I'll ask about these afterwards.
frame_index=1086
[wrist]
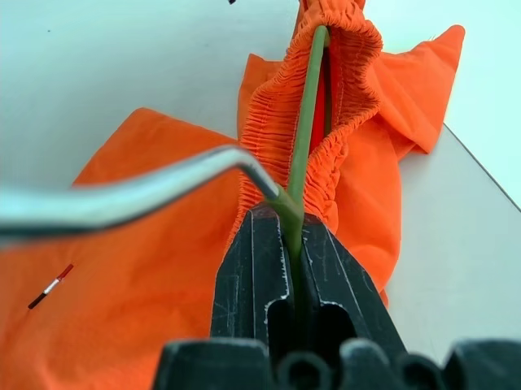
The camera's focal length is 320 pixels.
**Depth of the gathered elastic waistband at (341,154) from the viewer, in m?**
0.144

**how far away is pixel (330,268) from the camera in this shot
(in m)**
0.065

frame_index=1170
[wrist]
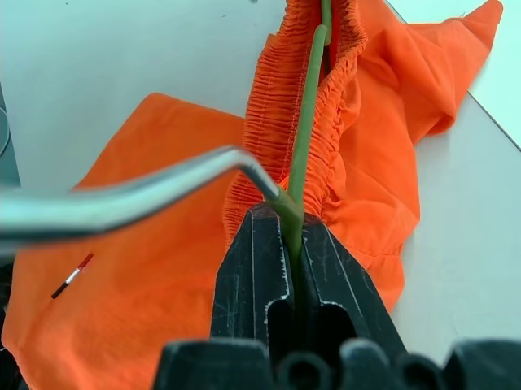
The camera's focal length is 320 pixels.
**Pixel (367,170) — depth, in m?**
0.186

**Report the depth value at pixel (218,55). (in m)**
0.309

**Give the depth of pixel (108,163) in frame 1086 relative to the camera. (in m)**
0.243

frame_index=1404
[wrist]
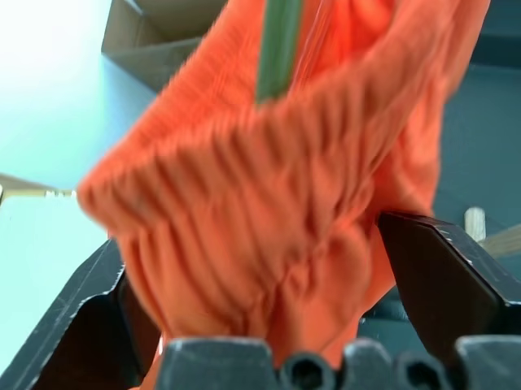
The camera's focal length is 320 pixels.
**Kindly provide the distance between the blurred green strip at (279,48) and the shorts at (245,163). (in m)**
0.024

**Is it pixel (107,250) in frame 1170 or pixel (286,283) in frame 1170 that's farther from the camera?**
pixel (107,250) in frame 1170

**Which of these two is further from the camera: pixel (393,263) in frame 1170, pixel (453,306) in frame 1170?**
pixel (453,306) in frame 1170

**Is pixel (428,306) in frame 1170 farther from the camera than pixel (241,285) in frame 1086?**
Yes.

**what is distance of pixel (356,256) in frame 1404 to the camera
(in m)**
0.081

